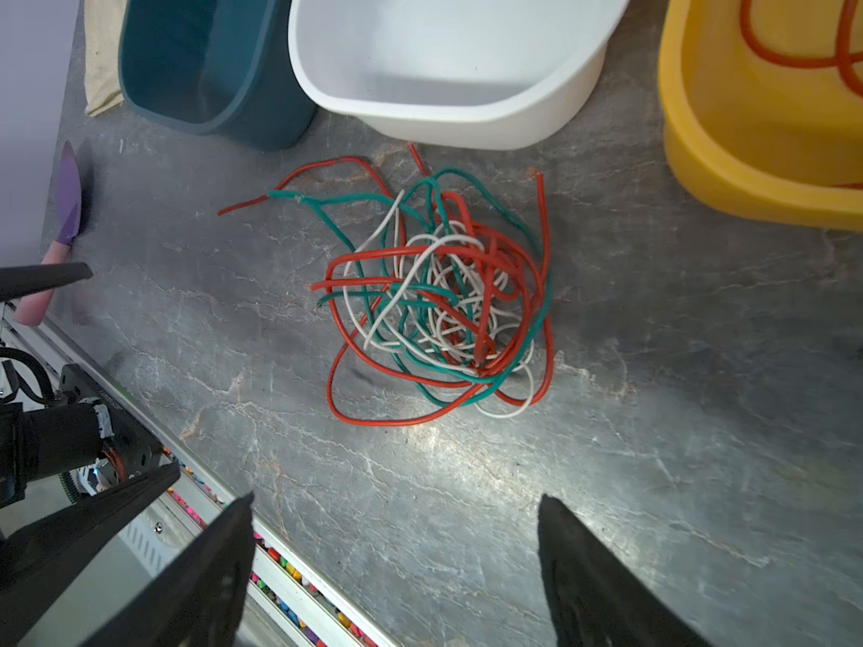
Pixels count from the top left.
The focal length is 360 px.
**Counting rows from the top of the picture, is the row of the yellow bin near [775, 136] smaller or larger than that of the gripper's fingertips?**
Smaller

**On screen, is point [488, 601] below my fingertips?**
Yes

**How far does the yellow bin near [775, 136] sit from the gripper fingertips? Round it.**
0.21 m

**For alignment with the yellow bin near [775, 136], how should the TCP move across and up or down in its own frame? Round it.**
Right by 0.16 m, then up by 0.08 m

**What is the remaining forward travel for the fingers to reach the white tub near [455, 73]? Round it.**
0.19 m

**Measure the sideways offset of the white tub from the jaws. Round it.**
Right by 0.04 m

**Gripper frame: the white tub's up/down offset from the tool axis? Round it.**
Up by 0.11 m

